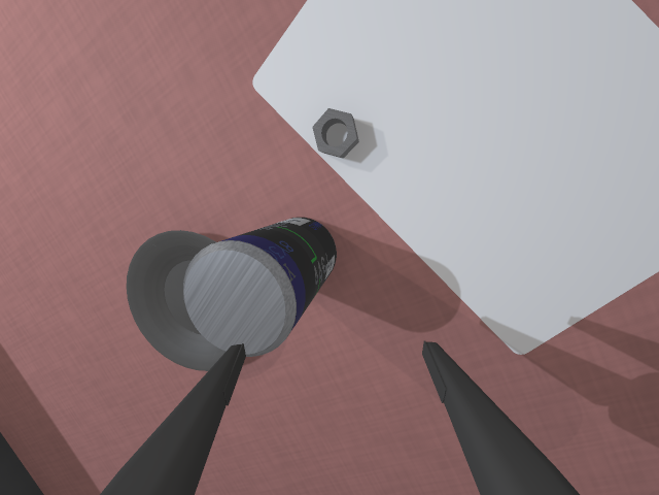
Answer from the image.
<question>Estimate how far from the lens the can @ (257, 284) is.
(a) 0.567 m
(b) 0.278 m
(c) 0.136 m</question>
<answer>(c) 0.136 m</answer>
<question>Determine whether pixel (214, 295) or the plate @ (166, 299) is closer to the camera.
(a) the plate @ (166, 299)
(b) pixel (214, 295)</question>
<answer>(b) pixel (214, 295)</answer>
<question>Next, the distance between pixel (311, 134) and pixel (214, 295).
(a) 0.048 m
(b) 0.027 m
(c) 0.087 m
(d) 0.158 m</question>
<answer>(d) 0.158 m</answer>
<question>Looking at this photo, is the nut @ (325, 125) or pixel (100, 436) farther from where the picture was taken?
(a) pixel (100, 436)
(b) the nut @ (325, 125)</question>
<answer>(a) pixel (100, 436)</answer>
